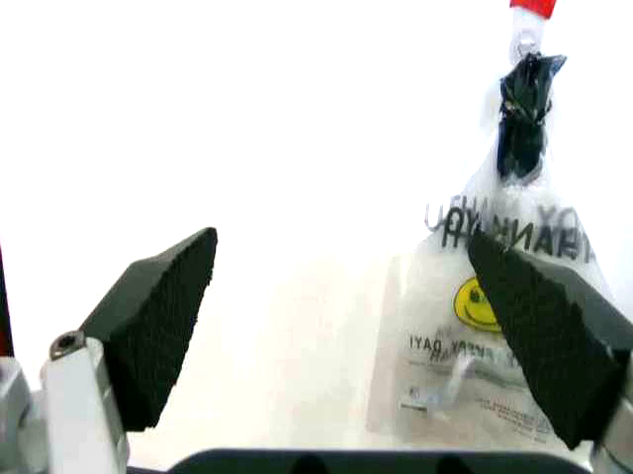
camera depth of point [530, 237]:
44.5cm.
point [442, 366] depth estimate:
47.6cm.
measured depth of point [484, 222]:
45.2cm.
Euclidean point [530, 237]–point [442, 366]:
18.4cm.
